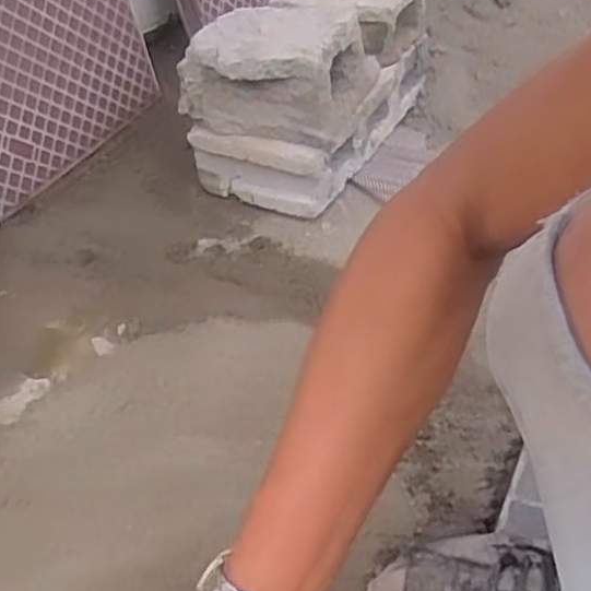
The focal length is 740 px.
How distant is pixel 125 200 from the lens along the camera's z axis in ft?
3.258

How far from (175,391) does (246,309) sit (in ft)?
0.526

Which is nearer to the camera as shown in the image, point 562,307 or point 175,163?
point 562,307

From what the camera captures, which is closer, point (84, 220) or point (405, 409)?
point (405, 409)

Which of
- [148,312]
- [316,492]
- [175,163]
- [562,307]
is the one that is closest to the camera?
[562,307]

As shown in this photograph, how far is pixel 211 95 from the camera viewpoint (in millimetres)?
893

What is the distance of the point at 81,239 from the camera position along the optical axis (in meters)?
0.925

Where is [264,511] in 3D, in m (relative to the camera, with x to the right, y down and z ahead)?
(-0.016, 0.110, 0.391)

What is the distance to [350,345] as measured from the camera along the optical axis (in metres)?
0.389

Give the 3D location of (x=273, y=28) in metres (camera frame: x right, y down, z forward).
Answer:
(-0.027, -0.326, 0.887)

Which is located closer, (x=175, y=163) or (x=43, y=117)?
(x=43, y=117)

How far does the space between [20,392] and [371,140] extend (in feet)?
1.870

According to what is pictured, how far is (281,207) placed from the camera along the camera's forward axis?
0.953m

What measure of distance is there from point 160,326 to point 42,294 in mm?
157

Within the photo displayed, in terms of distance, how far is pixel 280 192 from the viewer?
3.076 feet

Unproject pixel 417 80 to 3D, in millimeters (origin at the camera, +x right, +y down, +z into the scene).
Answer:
(185, -327, 1118)

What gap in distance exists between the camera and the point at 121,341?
2.641ft

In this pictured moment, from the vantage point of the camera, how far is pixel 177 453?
0.615 meters

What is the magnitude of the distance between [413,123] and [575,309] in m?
0.917

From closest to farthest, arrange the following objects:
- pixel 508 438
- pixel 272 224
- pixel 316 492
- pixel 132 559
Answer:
1. pixel 316 492
2. pixel 132 559
3. pixel 508 438
4. pixel 272 224

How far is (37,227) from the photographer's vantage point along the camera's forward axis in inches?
37.07

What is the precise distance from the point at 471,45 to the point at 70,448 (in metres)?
0.843

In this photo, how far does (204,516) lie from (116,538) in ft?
0.231
